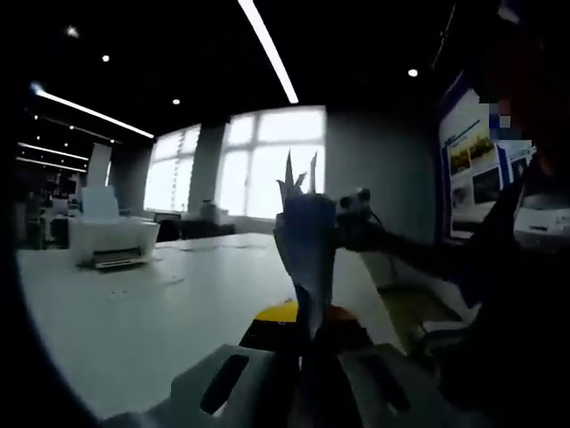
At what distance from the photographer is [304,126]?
262.9 centimetres

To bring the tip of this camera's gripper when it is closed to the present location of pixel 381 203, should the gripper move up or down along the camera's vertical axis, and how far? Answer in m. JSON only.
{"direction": "up", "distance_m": 0.186}

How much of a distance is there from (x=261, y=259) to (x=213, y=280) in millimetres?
386

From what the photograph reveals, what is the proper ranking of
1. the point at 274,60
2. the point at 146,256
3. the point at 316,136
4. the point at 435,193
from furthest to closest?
the point at 316,136 → the point at 435,193 → the point at 274,60 → the point at 146,256

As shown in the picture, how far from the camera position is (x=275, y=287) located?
1.743 feet

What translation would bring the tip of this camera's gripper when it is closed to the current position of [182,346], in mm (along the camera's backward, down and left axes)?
(-68, 154, 181)

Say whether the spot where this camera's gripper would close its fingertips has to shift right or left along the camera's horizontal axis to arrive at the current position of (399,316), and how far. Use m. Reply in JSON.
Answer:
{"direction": "right", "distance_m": 1.014}

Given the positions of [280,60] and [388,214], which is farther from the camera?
[388,214]

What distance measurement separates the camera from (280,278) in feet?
2.03

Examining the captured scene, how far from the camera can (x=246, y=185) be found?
9.040ft

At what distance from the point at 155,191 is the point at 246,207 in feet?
8.11

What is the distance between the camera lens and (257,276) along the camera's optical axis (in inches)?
24.18

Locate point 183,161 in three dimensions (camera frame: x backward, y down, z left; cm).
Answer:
(-306.7, -102.9, 231.8)

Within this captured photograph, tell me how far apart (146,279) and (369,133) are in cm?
276.6

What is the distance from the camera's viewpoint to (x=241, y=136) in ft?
9.31

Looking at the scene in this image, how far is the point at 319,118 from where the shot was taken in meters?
2.58

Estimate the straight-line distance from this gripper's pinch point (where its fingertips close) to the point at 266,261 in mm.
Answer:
753

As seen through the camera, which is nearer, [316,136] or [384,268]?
[384,268]

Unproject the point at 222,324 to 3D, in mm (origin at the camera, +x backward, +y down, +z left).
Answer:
(-291, 208, 150)

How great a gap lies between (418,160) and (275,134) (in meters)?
2.14

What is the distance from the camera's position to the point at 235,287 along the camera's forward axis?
1.615 feet

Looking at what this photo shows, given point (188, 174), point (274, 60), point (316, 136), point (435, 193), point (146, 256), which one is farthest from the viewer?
point (188, 174)

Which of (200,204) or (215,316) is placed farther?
(200,204)

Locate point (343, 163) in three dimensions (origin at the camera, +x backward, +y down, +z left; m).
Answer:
(-2.434, -0.682, -0.570)

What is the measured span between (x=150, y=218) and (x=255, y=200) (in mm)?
2719

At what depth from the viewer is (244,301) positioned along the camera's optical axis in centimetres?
40.6

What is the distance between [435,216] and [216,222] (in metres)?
2.83
